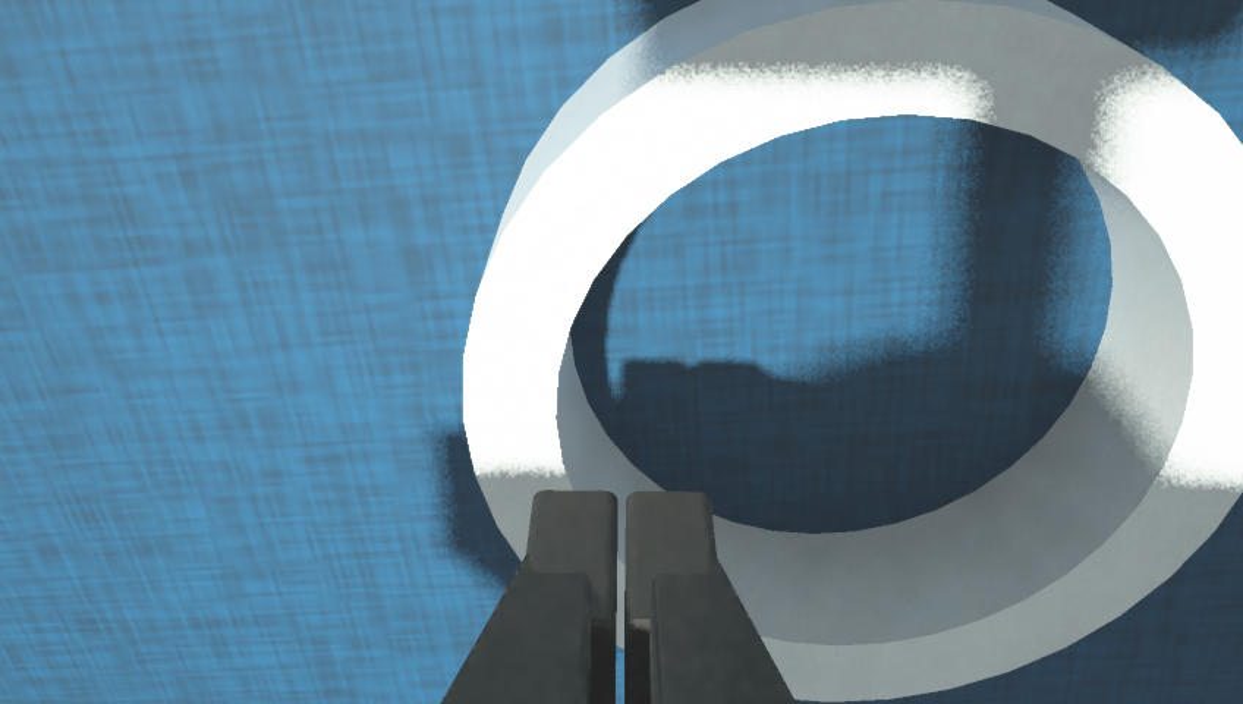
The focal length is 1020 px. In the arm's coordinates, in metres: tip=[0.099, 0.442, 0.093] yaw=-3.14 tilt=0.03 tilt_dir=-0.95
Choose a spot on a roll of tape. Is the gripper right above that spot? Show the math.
Roll of tape: at (1028, 524)
Where the gripper would land: (627, 363)
Gap right in the image ≈ 0.058 m
Gap up in the image ≈ -0.018 m
Image right, in the arm's axes = (cos(yaw), sin(yaw)) = (cos(-3.14), sin(-3.14)) = (-1.000, -0.002)
Image up, in the arm's axes = (-sin(yaw), cos(yaw)) = (0.002, -1.000)
Move = gap right × image right + gap up × image up = 0.058 × (-1.000, -0.002) + (-0.018) × (0.002, -1.000) = (-0.058, 0.018) m
New position = tip + move = (0.099, 0.442) + (-0.058, 0.018) = (0.041, 0.460) m
Length of the move = √((-0.058)² + 0.018²) = 0.061 m
Lined up (within 0.02 m)? 0.061 ≥ 0.02, so no
